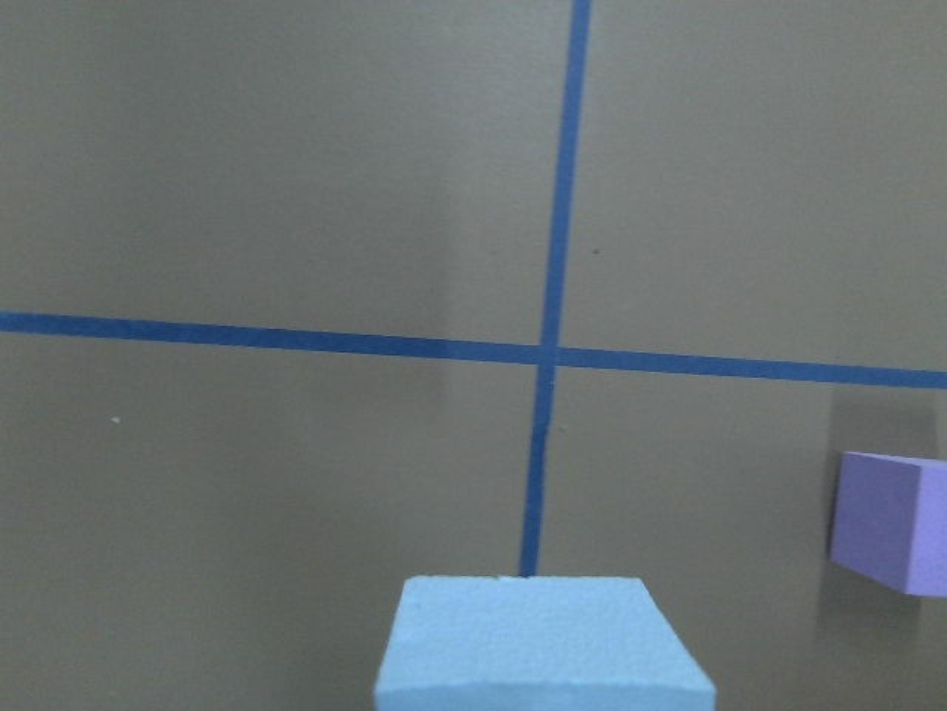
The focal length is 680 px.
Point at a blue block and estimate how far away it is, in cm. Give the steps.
Position in the image: (478, 643)
Opposite edges: (389, 643), (681, 643)
Size in pixels = 681 - 389 = 292 px
Real size ~ 5.4 cm
Depth = focal length * real size / size in pixels = 680 * 5.4 / 292 = 12.6 cm
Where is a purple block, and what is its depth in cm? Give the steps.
Position in the image: (890, 532)
Opposite edges: (887, 584), (899, 456)
Size in pixels = sqrt((899 - 887)**2 + (584 - 456)**2) = 129 px
Real size ~ 6.2 cm
Depth = focal length * real size / size in pixels = 680 * 6.2 / 129 = 32.7 cm
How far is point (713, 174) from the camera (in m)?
0.370
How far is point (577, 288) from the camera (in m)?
0.362
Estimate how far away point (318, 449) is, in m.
0.347
